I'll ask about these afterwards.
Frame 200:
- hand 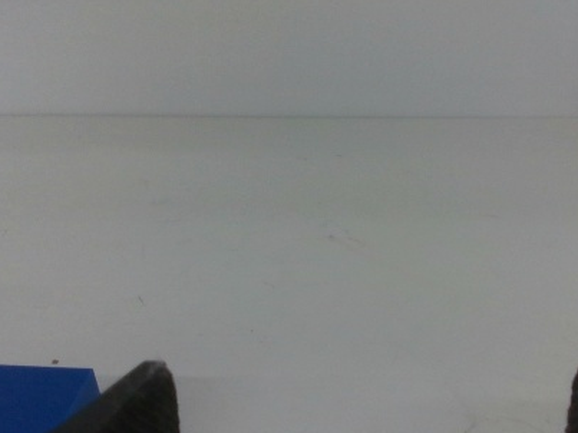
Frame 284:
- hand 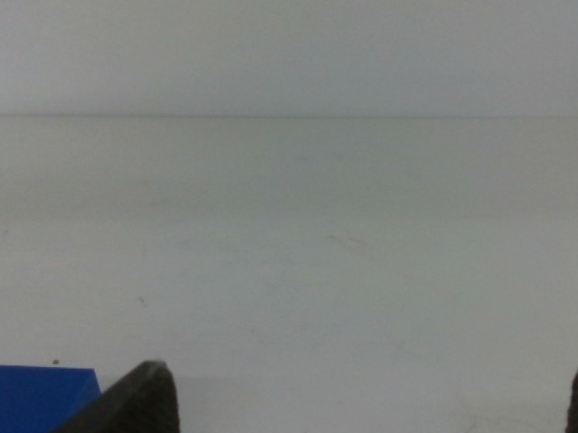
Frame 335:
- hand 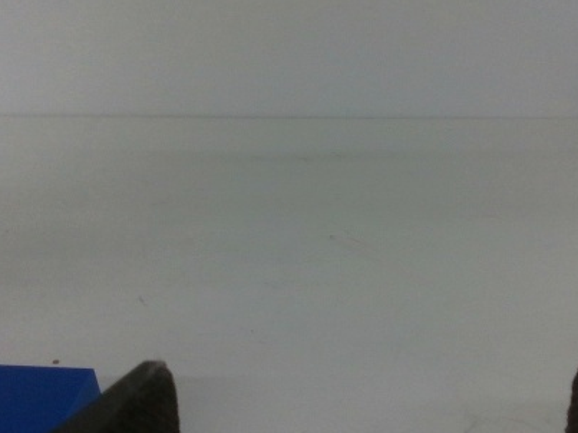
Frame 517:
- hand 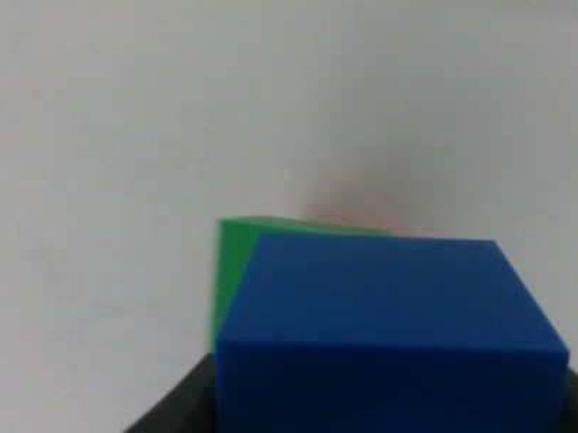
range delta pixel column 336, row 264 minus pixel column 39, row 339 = -0.188 m
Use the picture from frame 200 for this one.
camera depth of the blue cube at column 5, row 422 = 0.246 m
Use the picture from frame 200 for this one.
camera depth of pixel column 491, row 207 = 0.470 m
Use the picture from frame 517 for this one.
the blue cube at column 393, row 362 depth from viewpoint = 0.092 m
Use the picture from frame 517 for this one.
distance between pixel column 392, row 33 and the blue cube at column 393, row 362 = 0.220 m
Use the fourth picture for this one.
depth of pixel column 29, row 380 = 0.315 m
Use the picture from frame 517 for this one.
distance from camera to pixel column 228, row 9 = 0.298 m
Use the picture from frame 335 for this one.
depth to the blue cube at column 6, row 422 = 0.246 m
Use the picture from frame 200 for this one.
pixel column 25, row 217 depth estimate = 0.483 m
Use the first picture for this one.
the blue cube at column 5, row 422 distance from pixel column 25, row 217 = 0.264 m
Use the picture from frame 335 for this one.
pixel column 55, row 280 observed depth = 0.414 m
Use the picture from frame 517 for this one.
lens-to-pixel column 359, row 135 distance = 0.287 m
